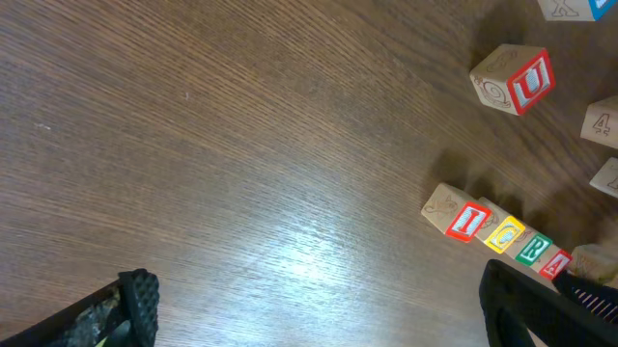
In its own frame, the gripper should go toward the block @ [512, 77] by one hundred twenty millimetres right and forty-three millimetres up.
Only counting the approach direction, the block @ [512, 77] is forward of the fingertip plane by one hundred nineteen millimetres.
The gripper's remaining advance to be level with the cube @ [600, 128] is one hundred seventy-one millimetres.
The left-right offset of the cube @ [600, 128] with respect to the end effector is two hundred thirty-five millimetres right.
